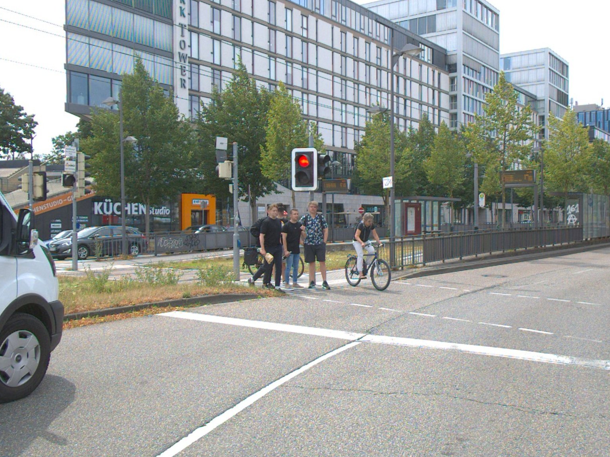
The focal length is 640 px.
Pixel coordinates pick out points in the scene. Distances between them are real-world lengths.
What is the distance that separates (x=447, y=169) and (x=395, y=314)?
40163 mm

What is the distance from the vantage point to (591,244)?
36517 mm

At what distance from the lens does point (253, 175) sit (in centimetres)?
4790

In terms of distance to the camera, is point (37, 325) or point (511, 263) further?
point (511, 263)

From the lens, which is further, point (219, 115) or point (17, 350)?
point (219, 115)

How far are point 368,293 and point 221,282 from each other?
3142mm

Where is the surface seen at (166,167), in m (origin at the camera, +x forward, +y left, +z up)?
(39.62, 8.44, 3.54)

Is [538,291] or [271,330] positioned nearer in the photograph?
[271,330]

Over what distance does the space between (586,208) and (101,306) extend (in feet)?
110

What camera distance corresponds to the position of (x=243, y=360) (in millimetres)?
6863

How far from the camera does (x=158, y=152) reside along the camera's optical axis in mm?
39750

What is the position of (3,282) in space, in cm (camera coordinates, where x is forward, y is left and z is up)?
(511, 234, -40)

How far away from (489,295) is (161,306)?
7034mm

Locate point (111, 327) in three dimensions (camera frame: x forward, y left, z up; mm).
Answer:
(8732, 2600, -1270)

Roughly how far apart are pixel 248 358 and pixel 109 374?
1.50m

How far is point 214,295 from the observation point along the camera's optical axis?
454 inches

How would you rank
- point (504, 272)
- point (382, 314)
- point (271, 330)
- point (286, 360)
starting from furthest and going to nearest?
point (504, 272) > point (382, 314) > point (271, 330) > point (286, 360)

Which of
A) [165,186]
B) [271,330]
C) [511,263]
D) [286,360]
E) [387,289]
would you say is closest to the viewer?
[286,360]

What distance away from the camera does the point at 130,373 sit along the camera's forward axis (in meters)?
6.21

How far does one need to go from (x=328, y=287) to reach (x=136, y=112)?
27919mm

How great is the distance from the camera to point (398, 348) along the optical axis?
25.0 feet

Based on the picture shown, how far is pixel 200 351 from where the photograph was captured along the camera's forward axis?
7258 mm

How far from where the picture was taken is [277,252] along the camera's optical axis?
532 inches
